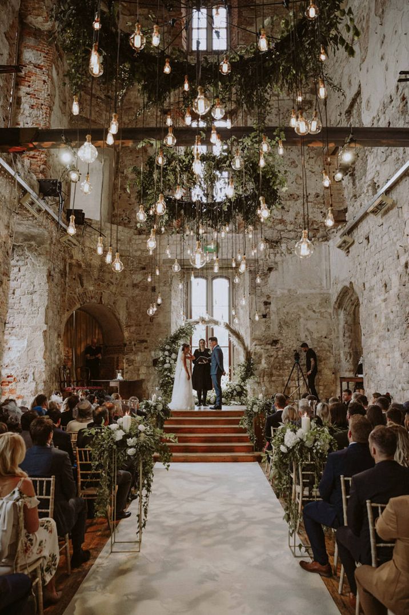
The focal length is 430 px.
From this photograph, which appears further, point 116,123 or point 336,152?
point 336,152

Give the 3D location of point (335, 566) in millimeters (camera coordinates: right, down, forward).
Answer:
(1059, 2101, 3512)

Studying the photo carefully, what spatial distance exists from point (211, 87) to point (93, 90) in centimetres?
830

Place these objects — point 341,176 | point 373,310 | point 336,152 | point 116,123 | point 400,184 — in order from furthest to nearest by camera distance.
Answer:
point 336,152, point 373,310, point 400,184, point 341,176, point 116,123

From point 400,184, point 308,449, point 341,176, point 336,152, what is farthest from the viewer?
point 336,152

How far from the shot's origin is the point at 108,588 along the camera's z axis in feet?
10.7

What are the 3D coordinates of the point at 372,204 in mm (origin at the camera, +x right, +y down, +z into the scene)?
(3415, -2100, 8820)

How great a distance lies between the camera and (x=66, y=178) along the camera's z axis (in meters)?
11.1

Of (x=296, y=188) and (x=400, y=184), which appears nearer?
(x=400, y=184)

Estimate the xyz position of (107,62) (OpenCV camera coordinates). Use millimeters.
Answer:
(-1453, -3681, 6496)

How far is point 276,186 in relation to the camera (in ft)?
29.2

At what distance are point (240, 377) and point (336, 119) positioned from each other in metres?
8.03

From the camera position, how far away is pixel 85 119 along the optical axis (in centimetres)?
1404

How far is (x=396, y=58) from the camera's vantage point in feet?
26.6

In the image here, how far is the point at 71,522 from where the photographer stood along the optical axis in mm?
3455

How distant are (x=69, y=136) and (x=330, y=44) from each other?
16.5 feet

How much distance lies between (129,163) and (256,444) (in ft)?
33.5

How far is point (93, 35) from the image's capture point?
601cm

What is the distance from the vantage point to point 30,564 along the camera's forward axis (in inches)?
100

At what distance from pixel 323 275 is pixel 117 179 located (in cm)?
750

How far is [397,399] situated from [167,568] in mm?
5858

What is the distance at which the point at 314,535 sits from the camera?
3447 millimetres

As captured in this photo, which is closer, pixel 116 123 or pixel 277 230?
pixel 116 123
